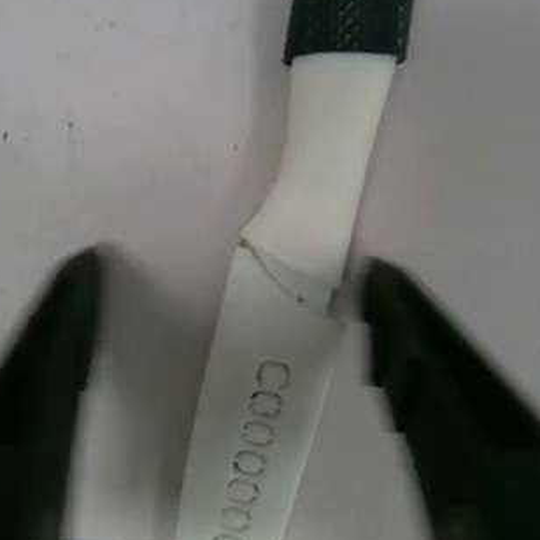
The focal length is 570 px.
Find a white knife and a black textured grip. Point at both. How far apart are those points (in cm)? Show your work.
White knife: pixel (290, 398), depth ≈ 12.5 cm
Black textured grip: pixel (355, 16), depth ≈ 10.2 cm
Offset across the image ≈ 7.3 cm
Depth offset = 12.5 - 10.2 = 2.3 cm
Total distance = sqrt(offset across the image^2 + depth offset^2) = sqrt(7.3^2 + 2.3^2) = 7.7 cm
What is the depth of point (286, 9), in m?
0.116
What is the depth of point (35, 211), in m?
0.124
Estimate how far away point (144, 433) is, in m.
0.135
